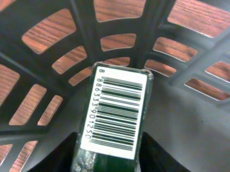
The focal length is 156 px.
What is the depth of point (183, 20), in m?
0.163
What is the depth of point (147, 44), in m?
0.082
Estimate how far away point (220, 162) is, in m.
0.108
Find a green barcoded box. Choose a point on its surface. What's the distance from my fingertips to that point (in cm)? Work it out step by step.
Where the fingertips would meet: at (106, 141), depth ≈ 9.5 cm
Green barcoded box: at (116, 114), depth ≈ 5.9 cm
Ahead = object depth − fingertip depth = 5.9 − 9.5 = -3.6 cm
Right of the fingertips ≈ 0.4 cm
Down from the fingertips ≈ -2.3 cm
Straight-line distance = √(ahead² + right² + down²) = √((-3.6)² + 0.4² + (-2.3)²) = 4.3 cm
